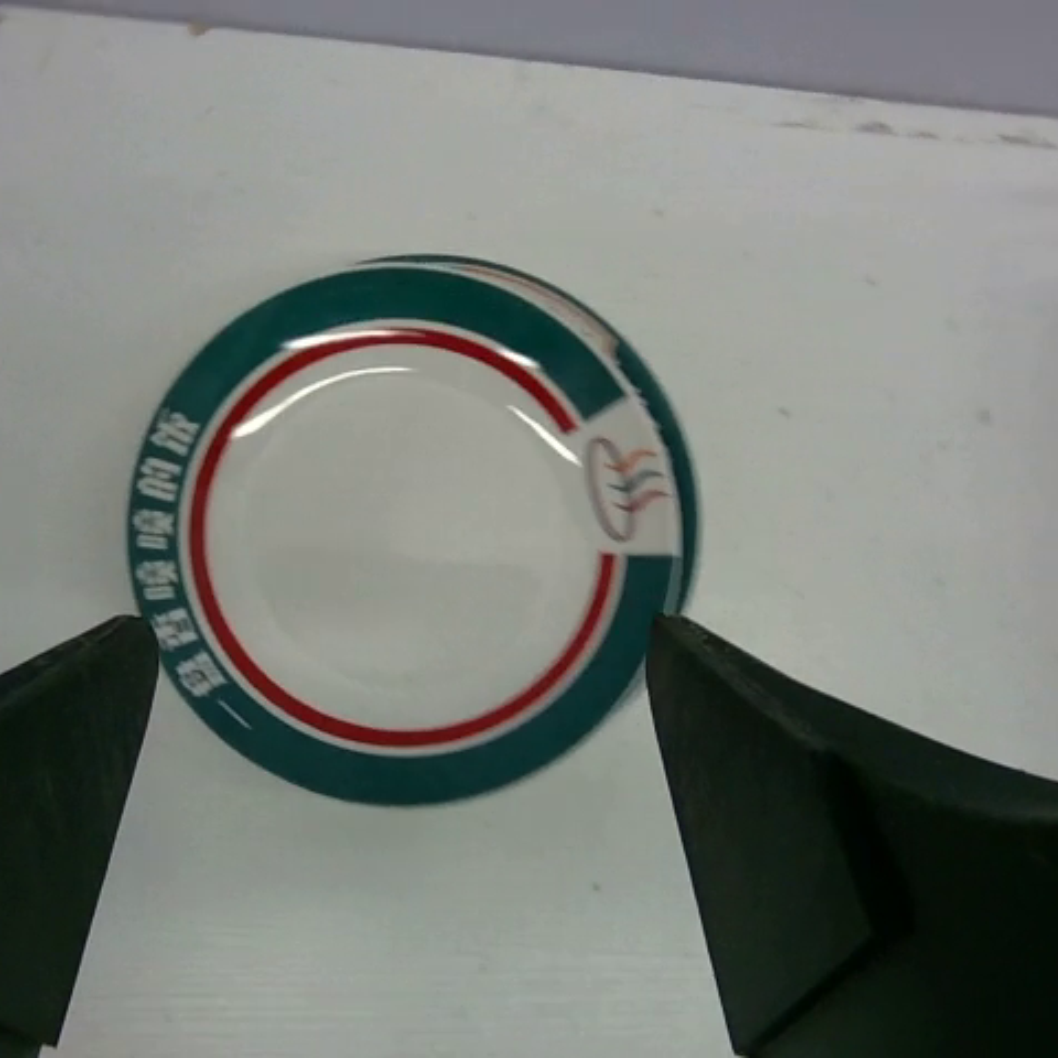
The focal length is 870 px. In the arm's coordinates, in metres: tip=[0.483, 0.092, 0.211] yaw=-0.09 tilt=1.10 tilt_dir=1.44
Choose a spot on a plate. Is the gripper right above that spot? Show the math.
Plate: pixel (413, 512)
Where the gripper would land: (377, 685)
Gap right in the image ≈ 0.014 m
Gap up in the image ≈ 0.071 m
Image right, in the arm's axes = (cos(yaw), sin(yaw)) = (cos(-0.09), sin(-0.09)) = (0.996, -0.090)
Image up, in the arm's axes = (-sin(yaw), cos(yaw)) = (0.090, 0.996)
Move = gap right × image right + gap up × image up = 0.014 × (0.996, -0.090) + 0.071 × (0.090, 0.996) = (0.020, 0.069) m
New position = tip + move = (0.483, 0.092) + (0.020, 0.069) = (0.503, 0.161) m
Distance to move = √(0.020² + 0.069²) = 0.072 m
Lined up (within 0.02 m)? 0.072 ≥ 0.02, so no
